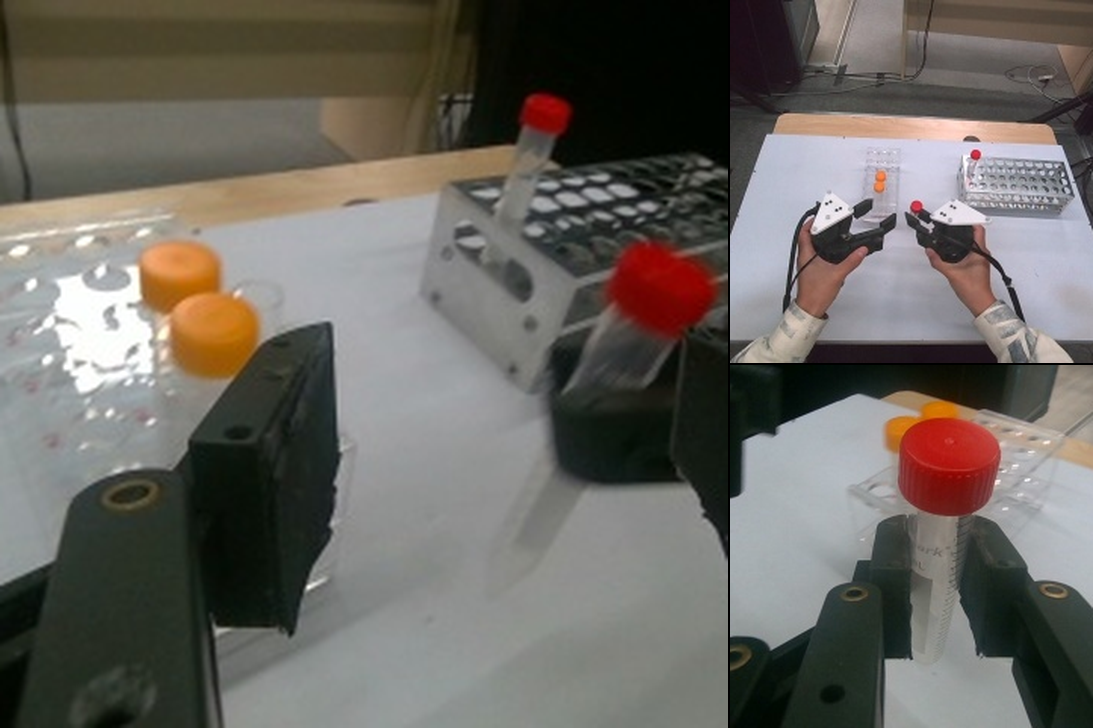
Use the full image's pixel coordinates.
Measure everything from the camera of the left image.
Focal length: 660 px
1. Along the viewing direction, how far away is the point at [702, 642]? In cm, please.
roughly 24.0 centimeters
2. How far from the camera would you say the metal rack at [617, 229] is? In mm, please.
roughly 341 millimeters
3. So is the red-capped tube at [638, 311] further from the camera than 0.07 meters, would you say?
yes
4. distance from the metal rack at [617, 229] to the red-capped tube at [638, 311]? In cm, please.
roughly 23.3 centimeters
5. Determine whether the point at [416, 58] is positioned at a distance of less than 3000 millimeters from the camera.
yes
